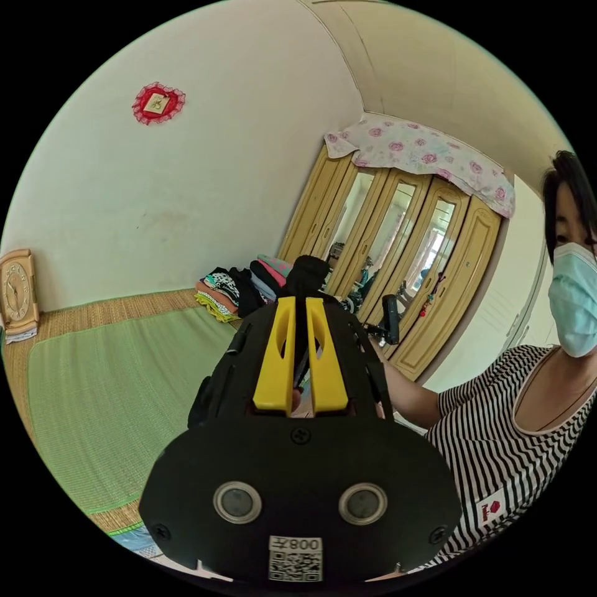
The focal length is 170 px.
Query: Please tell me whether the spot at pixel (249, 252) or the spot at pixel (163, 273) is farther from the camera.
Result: The spot at pixel (249, 252)
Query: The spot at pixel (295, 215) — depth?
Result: 221 cm
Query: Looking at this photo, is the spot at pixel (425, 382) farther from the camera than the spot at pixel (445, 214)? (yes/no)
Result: Yes
